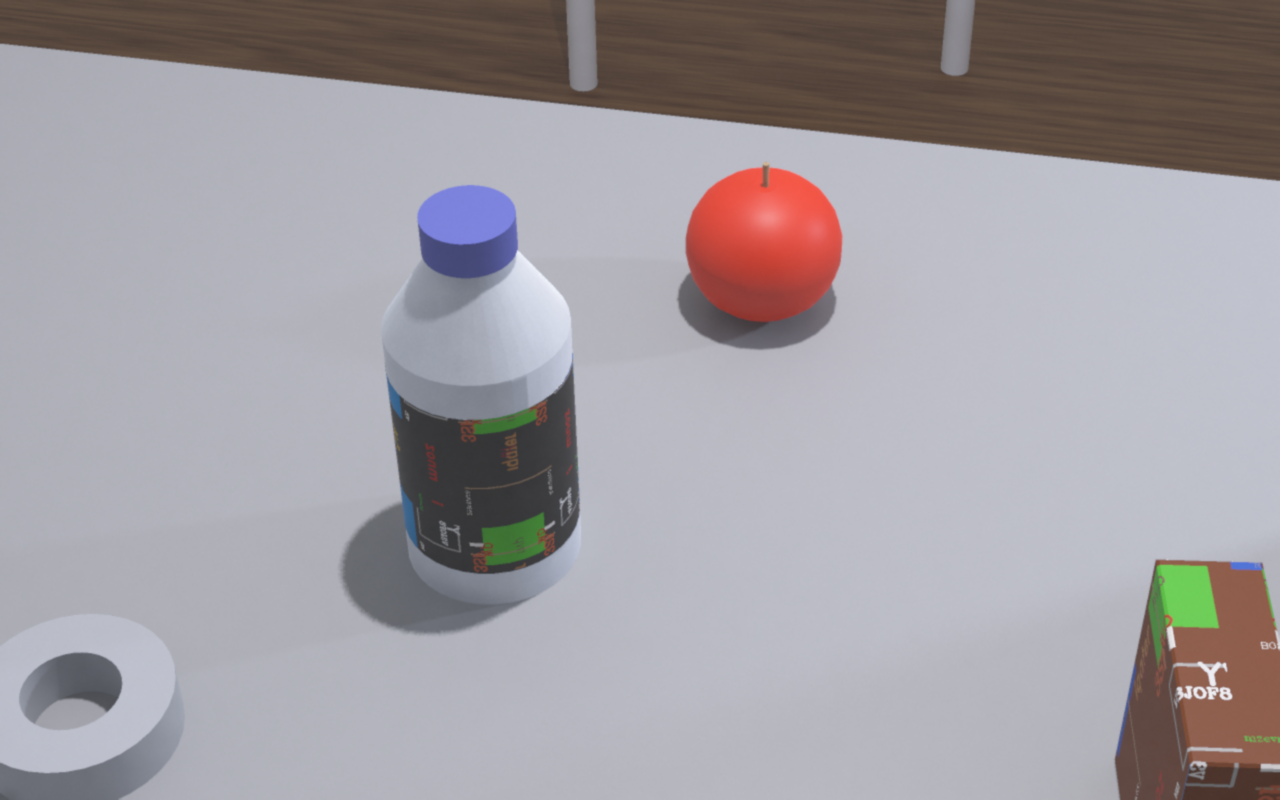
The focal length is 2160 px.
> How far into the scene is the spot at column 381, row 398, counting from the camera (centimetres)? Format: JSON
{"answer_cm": 80.6}
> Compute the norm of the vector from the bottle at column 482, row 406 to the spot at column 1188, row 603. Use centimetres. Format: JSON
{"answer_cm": 22.0}
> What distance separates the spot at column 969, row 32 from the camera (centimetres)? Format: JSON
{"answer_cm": 216.7}
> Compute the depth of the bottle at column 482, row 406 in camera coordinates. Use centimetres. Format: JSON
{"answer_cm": 66.8}
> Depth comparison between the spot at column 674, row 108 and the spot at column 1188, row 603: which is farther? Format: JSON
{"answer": "spot at column 674, row 108"}
